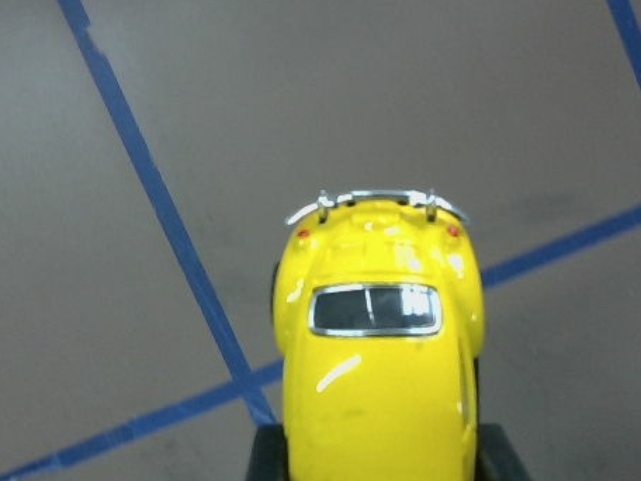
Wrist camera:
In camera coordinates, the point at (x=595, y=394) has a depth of 13.1 inches.
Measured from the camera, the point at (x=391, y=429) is 5.0 inches away.
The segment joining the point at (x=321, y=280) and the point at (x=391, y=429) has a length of 1.3 inches.
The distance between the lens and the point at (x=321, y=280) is 5.3 inches.
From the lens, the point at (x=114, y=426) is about 13.1 inches away.
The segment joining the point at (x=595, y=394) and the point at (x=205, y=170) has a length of 8.9 inches.
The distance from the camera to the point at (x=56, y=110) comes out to 12.5 inches.
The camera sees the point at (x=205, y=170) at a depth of 12.6 inches.
